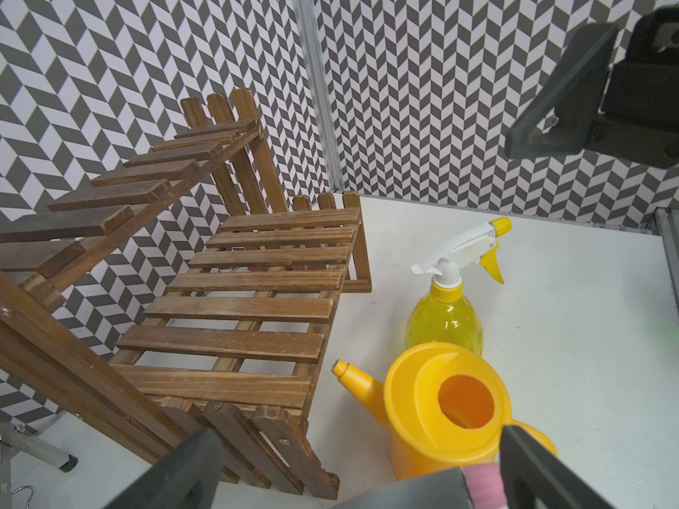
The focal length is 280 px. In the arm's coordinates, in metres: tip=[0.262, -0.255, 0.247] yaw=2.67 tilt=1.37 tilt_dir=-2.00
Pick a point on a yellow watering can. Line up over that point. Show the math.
Yellow watering can: pixel (436, 397)
Spot straight below the gripper: below the picture
Gap right in the picture ≈ 0.060 m
Gap up in the picture ≈ 0.073 m
Picture right, in the arm's axes = (cos(yaw), sin(yaw)) = (cos(2.67), sin(2.67)) = (-0.891, 0.454)
Picture up, in the arm's axes = (-sin(yaw), cos(yaw)) = (-0.454, -0.891)
Move = gap right × picture right + gap up × picture up = 0.060 × (-0.891, 0.454) + 0.073 × (-0.454, -0.891) = (-0.087, -0.038) m
Goal = tip + move = (0.262, -0.255) + (-0.087, -0.038) = (0.175, -0.293) m
Length of the move = √((-0.087)² + (-0.038)²) = 0.095 m
Lined up already (within 0.02 m)? 0.095 ≥ 0.02, so no
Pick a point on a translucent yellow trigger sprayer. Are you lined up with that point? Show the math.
Translucent yellow trigger sprayer: pixel (443, 318)
Spot straight below the gripper: below the picture
Gap right in the picture ≈ 0.092 m
Gap up in the picture ≈ 0.160 m
Picture right, in the arm's axes = (cos(yaw), sin(yaw)) = (cos(2.67), sin(2.67)) = (-0.891, 0.454)
Picture up, in the arm's axes = (-sin(yaw), cos(yaw)) = (-0.454, -0.891)
Move = gap right × picture right + gap up × picture up = 0.092 × (-0.891, 0.454) + 0.160 × (-0.454, -0.891) = (-0.155, -0.101) m
Goal = tip + move = (0.262, -0.255) + (-0.155, -0.101) = (0.107, -0.356) m
Length of the move = √((-0.155)² + (-0.101)²) = 0.185 m
Lined up (within 0.02 m)? 0.185 ≥ 0.02, so no
